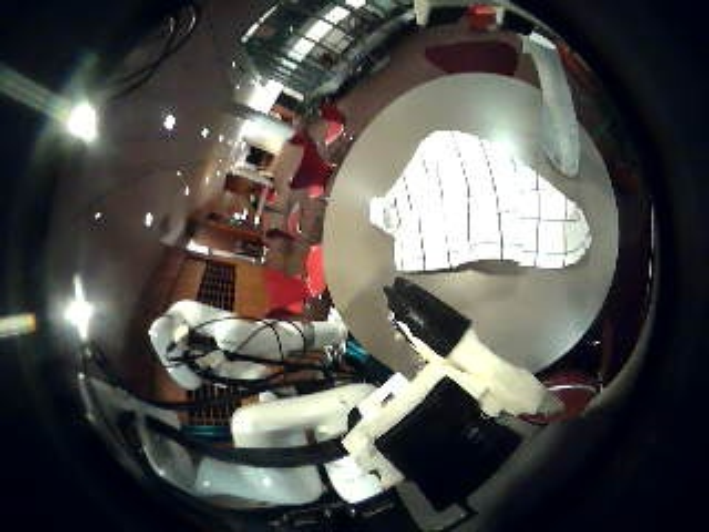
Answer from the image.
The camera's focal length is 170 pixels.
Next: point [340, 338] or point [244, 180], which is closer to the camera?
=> point [340, 338]
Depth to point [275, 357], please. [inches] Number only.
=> 16.5
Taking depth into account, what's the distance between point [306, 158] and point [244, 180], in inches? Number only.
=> 194.7
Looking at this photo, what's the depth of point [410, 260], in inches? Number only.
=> 14.3
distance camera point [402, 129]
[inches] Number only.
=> 18.5
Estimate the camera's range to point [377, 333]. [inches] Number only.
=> 16.7
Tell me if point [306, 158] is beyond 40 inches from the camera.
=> Yes
